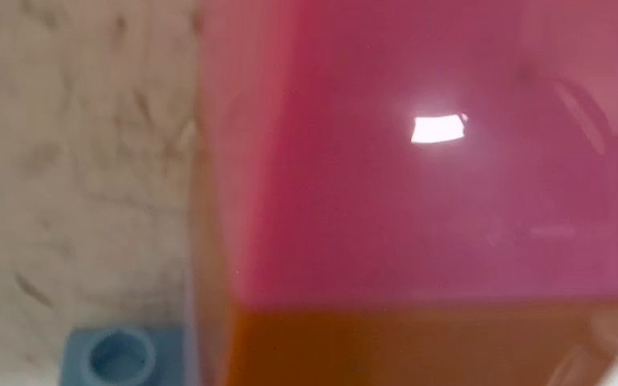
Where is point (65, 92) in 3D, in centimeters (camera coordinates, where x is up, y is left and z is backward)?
(1.0, 2.5, -5.2)

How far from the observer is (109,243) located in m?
0.06

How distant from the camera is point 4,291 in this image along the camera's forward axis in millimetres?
65

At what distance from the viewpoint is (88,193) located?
6.0 centimetres

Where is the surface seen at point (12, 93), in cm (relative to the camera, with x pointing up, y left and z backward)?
(0.9, 3.0, -5.1)

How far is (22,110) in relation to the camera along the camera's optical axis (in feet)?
0.17

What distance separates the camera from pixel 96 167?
5.8cm

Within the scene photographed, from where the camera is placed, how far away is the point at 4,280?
0.210 feet

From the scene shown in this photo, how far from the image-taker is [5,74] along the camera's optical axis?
0.163 feet

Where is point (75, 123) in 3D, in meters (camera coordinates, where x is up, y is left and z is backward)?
(0.007, 0.025, -0.054)

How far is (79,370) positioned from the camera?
2.58 inches

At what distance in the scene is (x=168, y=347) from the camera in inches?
2.80
